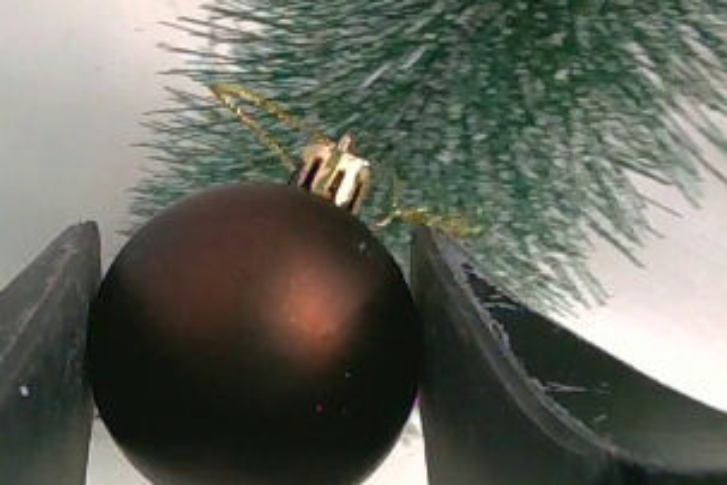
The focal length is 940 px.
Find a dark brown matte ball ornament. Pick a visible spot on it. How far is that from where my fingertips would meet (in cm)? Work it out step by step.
Where the fingertips would meet: pixel (265, 248), depth ≈ 14.9 cm
Dark brown matte ball ornament: pixel (255, 344), depth ≈ 11.9 cm
Forward = object depth − fingertip depth = 11.9 − 14.9 = -3.0 cm
Right of the fingertips ≈ -0.1 cm
Down from the fingertips ≈ 0.9 cm
Total distance = √(forward² + right² + down²) = √((-3.0)² + (-0.1)² + 0.9²) = 3.1 cm
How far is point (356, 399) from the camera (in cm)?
12.3
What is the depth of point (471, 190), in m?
0.204
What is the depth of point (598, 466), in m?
0.060
